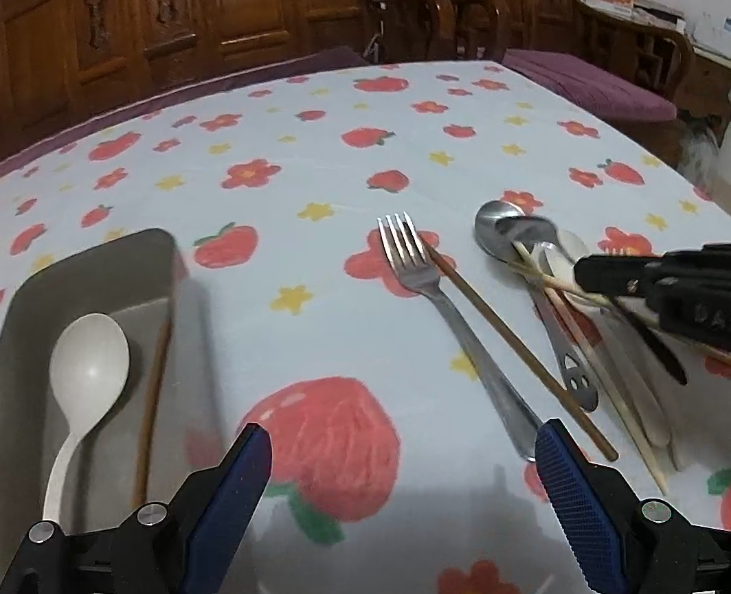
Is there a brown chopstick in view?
Yes.

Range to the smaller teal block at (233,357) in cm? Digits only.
Smaller teal block not visible.

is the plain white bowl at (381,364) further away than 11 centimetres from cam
Not found.

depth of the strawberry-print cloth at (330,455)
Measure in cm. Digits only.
18.4

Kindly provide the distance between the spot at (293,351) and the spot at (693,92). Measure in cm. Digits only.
161.7

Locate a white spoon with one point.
(86,373)

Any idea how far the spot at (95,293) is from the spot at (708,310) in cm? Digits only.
31.1

